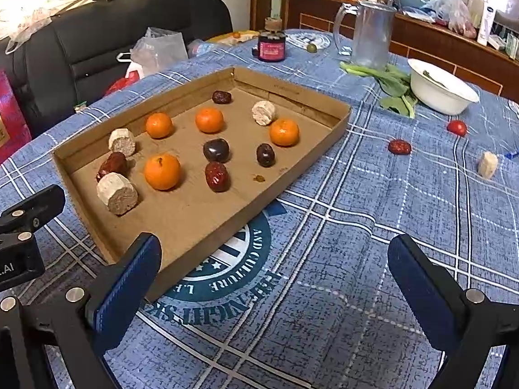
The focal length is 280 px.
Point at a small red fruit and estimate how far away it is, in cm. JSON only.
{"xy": [458, 127], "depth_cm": 36.2}
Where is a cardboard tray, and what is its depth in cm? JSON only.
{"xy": [191, 219], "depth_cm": 22.9}
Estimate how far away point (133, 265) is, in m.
0.078
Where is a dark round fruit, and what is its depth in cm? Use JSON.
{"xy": [216, 149], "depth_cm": 27.7}
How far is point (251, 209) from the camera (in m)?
0.218
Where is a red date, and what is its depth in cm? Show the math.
Position in the image: (216, 174)
Endpoints: (217, 162), (217, 192)
Size in pixels = 192 - 162 = 30 px
Actual size ≈ 2.8 cm
Distance = focal length × actual size / size in pixels = 280 × 2.8 / 30 = 26.1 cm
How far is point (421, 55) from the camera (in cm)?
90.8
